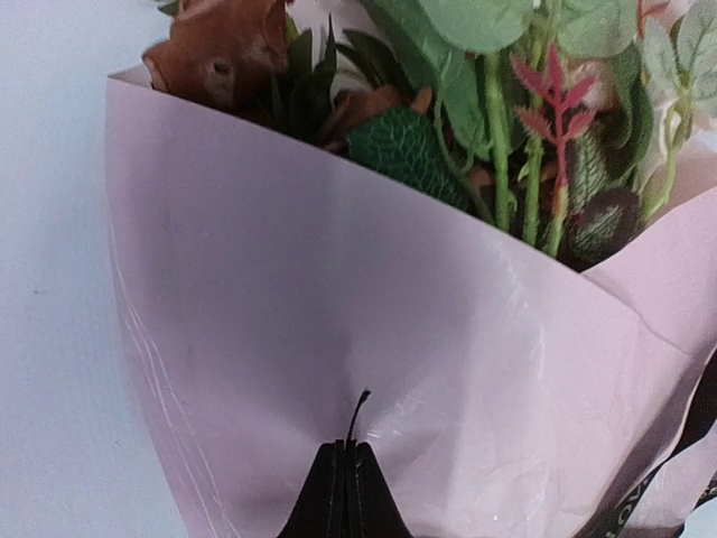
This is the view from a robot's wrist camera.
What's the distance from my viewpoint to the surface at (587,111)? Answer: 8.7 centimeters
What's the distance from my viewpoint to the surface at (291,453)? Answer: 9.2 centimeters
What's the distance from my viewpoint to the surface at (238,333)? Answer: 9.0 centimeters
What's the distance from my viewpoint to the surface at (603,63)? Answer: 9.0 centimeters
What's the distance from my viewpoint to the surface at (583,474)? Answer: 10.2 centimeters
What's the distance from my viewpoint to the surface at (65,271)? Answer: 11.8 centimeters
